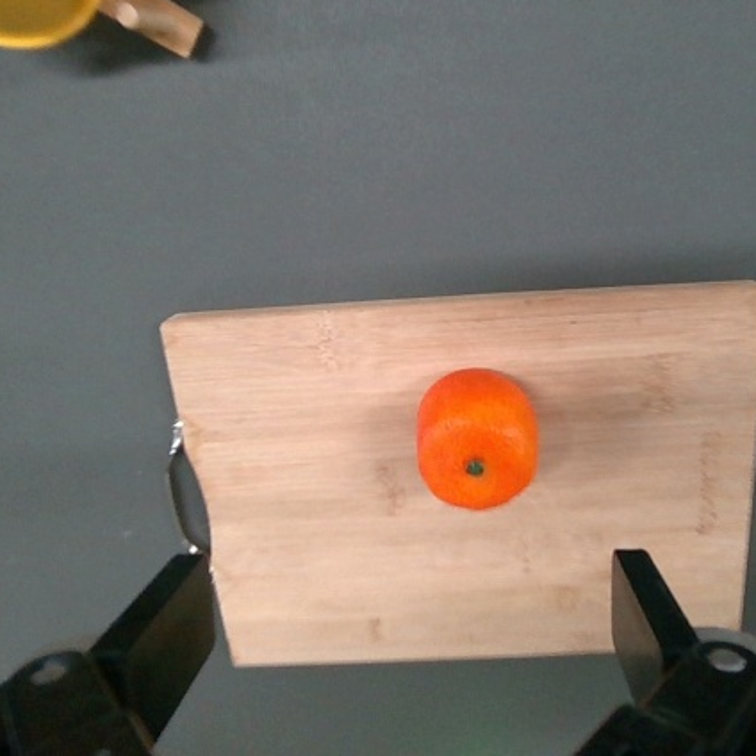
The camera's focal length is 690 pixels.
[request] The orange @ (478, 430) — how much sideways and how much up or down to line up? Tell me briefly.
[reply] Just 2.0 centimeters right and 0.1 centimeters up.
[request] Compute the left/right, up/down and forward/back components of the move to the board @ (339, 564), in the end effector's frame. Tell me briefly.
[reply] Shift 6.4 centimeters left, 10.2 centimeters down and 25.5 centimeters forward.
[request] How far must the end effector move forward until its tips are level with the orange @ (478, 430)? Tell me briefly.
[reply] About 17.4 centimeters, forward only.
